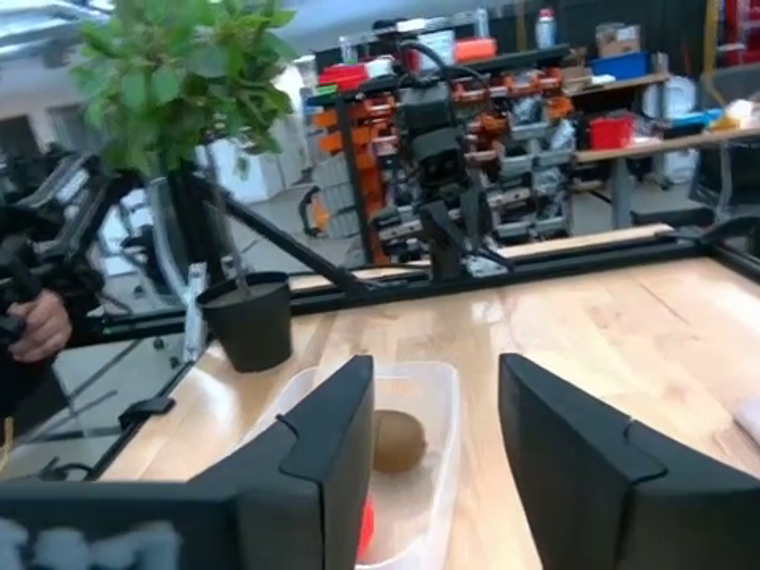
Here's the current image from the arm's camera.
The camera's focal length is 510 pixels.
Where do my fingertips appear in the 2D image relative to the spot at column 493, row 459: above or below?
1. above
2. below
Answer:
1. above
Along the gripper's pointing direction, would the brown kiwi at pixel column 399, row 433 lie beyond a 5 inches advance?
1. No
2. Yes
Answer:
2. Yes
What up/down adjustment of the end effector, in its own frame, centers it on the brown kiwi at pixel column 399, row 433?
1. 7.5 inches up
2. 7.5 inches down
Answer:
2. 7.5 inches down
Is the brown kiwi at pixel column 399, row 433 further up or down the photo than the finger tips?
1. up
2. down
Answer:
2. down
